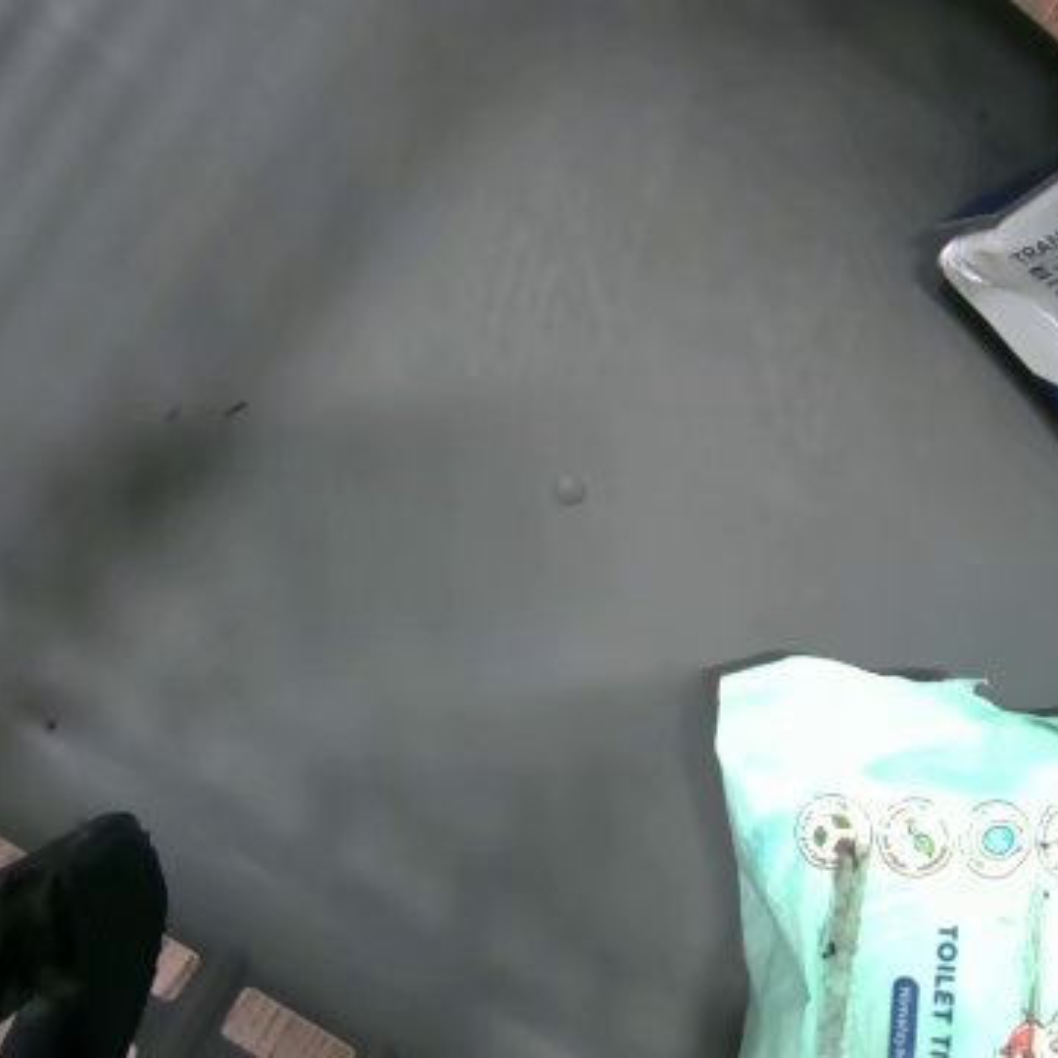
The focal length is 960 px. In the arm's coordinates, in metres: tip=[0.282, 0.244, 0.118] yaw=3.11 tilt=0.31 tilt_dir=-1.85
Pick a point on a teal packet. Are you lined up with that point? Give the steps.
Teal packet: pixel (924, 803)
Spot straight below the gripper: (614, 621)
Offset right in the picture ≈ 0.058 m
Offset up in the picture ≈ -0.031 m
Picture right, in the arm's axes = (cos(yaw), sin(yaw)) = (cos(3.11), sin(3.11)) = (-1.000, 0.032)
Picture up, in the arm's axes = (-sin(yaw), cos(yaw)) = (-0.032, -1.000)
Move = offset right × picture right + offset up × picture up = 0.058 × (-1.000, 0.032) + (-0.031) × (-0.032, -1.000) = (-0.057, 0.033) m
Target = tip + move = (0.282, 0.244) + (-0.057, 0.033) = (0.225, 0.277) m
Distance to move = √((-0.057)² + 0.033²) = 0.066 m
Lined up (within 0.02 m)? 0.066 ≥ 0.02, so no
